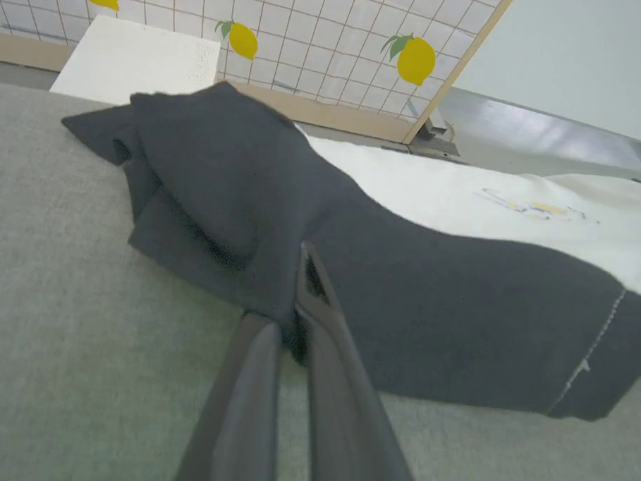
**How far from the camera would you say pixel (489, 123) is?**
1077 mm

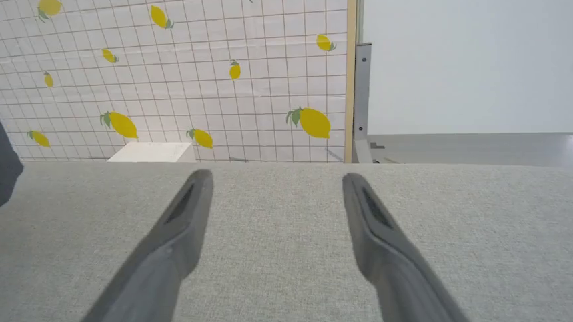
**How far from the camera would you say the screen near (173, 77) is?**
889 mm

